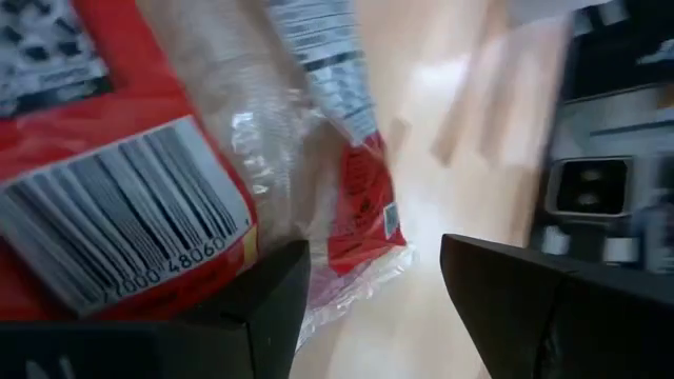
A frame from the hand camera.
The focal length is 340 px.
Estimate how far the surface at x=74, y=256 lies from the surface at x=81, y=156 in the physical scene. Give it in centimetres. 1.9 cm.
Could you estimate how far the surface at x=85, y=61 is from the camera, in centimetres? 6.3 cm.
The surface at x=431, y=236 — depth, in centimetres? 14.4 cm.
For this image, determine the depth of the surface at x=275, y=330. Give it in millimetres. 72 mm.
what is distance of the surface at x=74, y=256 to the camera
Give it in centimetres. 6.3 cm.
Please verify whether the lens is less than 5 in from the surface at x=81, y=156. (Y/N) Y.
